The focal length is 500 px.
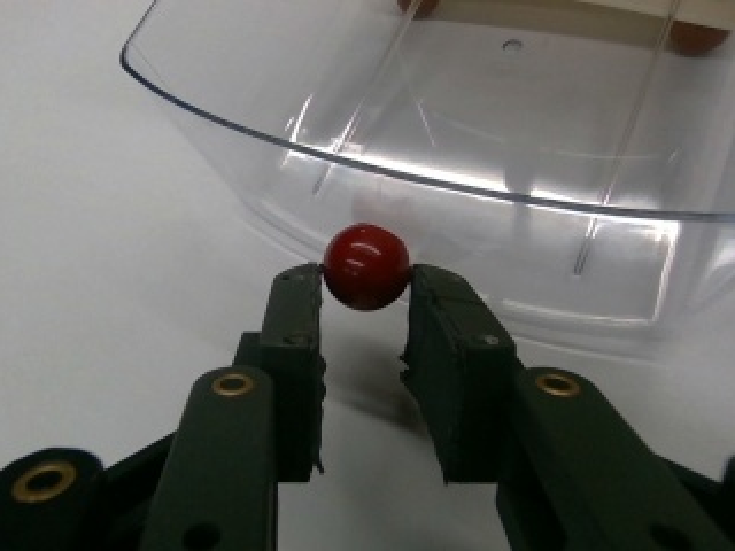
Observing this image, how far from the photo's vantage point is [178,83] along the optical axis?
0.648 ft

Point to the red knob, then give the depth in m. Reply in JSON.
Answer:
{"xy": [366, 267], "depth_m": 0.093}

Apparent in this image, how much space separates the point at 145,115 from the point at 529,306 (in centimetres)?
15.8

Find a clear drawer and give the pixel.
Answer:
(481, 173)

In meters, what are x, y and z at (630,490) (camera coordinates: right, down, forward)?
(0.027, 0.022, 0.053)

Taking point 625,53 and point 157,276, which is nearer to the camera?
point 157,276

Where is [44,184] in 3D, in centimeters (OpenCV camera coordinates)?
(-12.0, -3.4, 17.6)

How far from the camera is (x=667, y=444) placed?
4.13 inches

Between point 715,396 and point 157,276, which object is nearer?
point 715,396

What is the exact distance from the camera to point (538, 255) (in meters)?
0.132

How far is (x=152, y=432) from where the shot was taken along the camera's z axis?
11.9 centimetres

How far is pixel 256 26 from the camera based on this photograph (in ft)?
0.694

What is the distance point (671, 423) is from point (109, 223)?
0.165 m

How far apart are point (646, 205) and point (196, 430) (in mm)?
127

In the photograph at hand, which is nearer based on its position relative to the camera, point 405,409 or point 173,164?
point 405,409

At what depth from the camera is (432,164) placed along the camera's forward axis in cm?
15.5

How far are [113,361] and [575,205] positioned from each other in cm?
13.3

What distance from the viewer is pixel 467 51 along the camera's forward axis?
181mm

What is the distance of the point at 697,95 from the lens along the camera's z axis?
0.506ft
